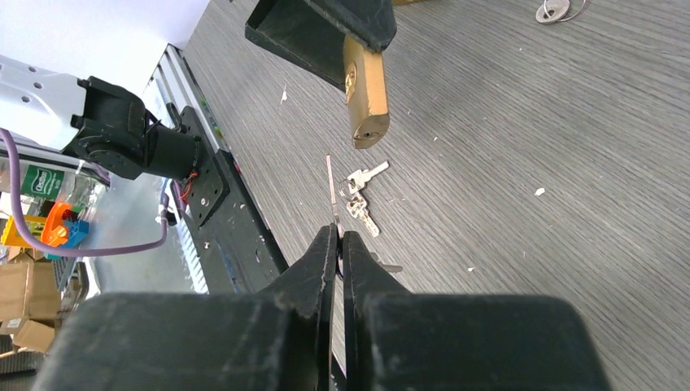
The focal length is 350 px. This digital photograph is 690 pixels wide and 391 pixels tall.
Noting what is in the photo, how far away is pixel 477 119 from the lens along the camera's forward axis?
0.239 m

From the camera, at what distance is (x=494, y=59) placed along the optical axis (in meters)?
0.240

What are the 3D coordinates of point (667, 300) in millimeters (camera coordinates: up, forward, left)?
(-48, 162, -149)

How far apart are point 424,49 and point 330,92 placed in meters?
0.100

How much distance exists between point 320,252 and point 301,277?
0.022m

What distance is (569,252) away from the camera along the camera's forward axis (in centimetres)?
19.0

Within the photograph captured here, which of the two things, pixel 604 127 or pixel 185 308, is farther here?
pixel 604 127

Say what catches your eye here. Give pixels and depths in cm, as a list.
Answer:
- padlock [366,90]: 15.3 cm
- keyhole [368,134]: 18.5 cm

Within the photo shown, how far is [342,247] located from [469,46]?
0.669 ft

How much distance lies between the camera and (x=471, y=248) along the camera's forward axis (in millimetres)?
224

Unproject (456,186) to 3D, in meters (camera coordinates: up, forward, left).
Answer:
(0.007, 0.239, -0.074)

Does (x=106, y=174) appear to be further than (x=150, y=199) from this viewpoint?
Yes

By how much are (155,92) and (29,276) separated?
8.223 feet

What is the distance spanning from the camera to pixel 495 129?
230 mm

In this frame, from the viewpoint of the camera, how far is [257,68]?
43.3cm

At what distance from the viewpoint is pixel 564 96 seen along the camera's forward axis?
0.207 metres

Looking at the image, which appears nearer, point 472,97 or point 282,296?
point 282,296

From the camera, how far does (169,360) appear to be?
3.1 cm
